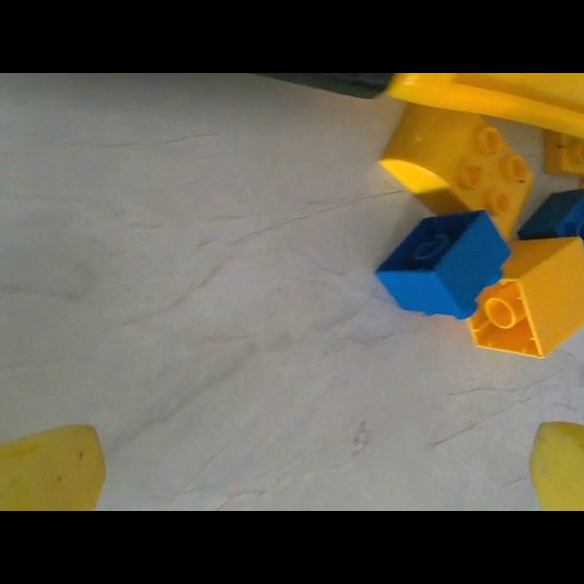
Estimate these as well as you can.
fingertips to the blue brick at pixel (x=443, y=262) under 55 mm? No
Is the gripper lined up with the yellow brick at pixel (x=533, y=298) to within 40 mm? No
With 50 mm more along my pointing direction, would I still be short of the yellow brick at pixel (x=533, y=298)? Yes
